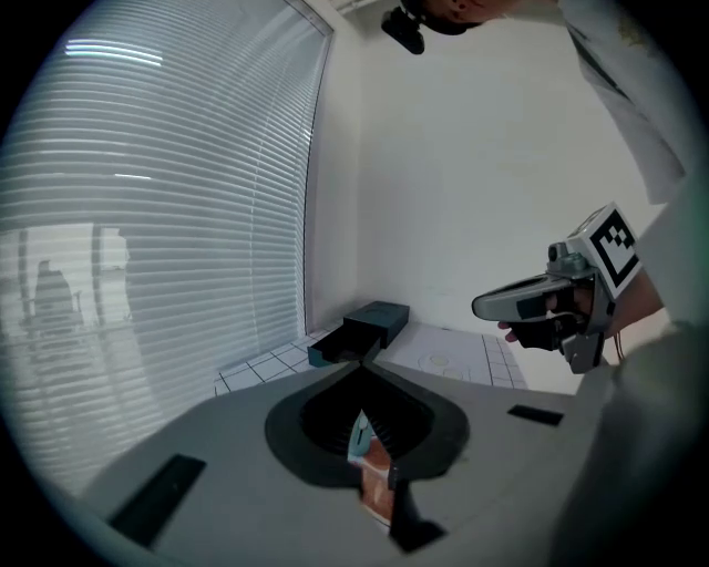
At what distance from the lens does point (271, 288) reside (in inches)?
17.34

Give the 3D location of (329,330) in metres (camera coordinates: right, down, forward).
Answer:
(-0.089, 0.164, 0.551)

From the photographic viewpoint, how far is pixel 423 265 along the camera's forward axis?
590mm

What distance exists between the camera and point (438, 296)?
57.1cm

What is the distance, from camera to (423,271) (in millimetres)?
592

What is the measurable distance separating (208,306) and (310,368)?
26.9cm

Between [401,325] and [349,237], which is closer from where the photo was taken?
[401,325]

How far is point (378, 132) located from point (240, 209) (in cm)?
69.7

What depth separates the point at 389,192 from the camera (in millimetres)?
625

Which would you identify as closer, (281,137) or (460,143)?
(281,137)

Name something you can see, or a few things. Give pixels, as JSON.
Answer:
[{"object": "knife", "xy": [357, 434]}]

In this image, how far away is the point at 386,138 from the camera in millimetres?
600

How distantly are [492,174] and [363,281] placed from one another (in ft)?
2.144

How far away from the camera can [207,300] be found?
0.971 ft

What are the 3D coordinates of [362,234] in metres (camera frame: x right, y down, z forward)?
(0.031, -0.208, 0.704)

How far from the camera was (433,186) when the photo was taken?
1.763 feet

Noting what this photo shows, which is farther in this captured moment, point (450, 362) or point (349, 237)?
point (349, 237)

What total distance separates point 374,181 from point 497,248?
54.4 centimetres
